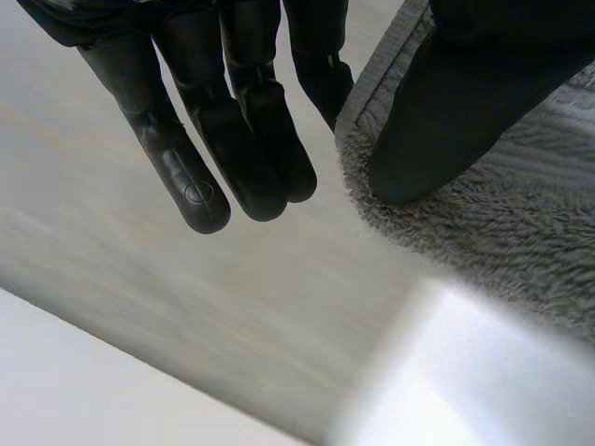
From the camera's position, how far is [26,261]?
518mm

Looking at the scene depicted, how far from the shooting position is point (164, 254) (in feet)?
1.76

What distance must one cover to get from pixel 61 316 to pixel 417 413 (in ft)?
1.63

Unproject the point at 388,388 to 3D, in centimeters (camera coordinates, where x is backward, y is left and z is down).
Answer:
(-47.3, -11.9, 21.6)

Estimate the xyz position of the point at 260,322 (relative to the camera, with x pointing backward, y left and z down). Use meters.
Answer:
(-0.559, 0.056, 0.151)

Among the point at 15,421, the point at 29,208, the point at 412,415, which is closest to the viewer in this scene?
the point at 15,421

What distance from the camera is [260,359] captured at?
564 millimetres

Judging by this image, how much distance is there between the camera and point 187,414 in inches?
18.70

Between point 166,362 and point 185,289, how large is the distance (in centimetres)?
11.7

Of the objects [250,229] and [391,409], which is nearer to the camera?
[391,409]

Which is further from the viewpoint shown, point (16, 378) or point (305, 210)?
point (305, 210)

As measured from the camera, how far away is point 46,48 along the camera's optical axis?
0.49m

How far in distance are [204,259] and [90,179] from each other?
194 millimetres

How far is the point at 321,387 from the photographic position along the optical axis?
578mm

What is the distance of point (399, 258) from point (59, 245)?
50.0cm

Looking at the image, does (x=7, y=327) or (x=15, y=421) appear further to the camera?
(x=7, y=327)

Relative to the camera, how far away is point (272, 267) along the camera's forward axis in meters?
0.55

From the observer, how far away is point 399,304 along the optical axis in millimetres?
570

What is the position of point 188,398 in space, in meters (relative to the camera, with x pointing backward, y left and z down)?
(-0.506, 0.151, 0.245)

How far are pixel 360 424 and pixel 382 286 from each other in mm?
197

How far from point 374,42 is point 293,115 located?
159mm

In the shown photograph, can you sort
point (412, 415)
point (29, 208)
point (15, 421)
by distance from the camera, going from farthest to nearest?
1. point (29, 208)
2. point (412, 415)
3. point (15, 421)

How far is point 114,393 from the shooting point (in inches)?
17.35
